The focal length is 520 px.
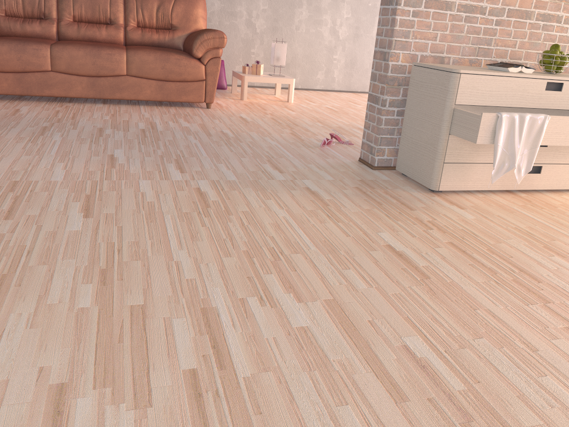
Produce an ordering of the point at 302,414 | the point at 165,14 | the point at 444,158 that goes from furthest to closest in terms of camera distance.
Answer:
the point at 165,14, the point at 444,158, the point at 302,414

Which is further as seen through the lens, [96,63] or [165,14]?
[165,14]

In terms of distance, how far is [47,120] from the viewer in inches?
138

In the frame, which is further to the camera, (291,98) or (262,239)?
(291,98)

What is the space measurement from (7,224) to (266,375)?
118cm

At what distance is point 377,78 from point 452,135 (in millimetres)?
624

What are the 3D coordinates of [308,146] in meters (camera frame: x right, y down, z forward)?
(0.16, -0.44, 3.43)

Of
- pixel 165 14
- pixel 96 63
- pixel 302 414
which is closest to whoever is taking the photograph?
pixel 302 414

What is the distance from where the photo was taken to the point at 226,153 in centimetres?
306

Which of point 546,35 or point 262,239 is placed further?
point 546,35

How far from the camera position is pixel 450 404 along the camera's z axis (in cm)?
112

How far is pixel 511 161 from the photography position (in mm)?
2399

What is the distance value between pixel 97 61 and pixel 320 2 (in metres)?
3.11

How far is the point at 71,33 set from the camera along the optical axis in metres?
4.52

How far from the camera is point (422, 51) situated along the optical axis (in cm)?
283

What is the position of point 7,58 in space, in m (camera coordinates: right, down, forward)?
(-2.08, -1.17, 3.92)

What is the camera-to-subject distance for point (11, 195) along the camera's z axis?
6.90 ft

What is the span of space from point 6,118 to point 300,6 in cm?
382

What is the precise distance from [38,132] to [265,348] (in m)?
2.53

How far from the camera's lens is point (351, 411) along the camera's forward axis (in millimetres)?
1075

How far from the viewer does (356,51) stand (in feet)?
21.4

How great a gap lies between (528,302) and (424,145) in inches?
49.0

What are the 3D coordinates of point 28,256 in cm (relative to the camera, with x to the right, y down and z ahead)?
(-79, 13, 161)
